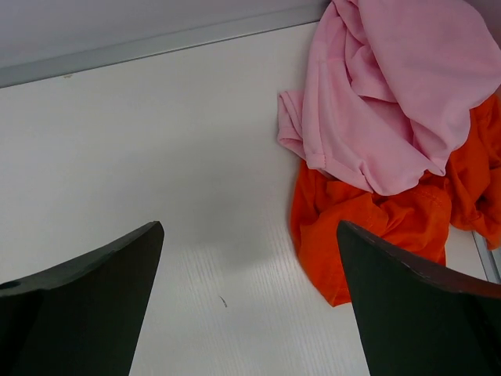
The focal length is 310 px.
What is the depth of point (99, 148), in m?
0.34
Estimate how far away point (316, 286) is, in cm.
31.8
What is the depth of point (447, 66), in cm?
28.3
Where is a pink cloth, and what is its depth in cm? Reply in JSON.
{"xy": [401, 70], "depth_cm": 28.4}
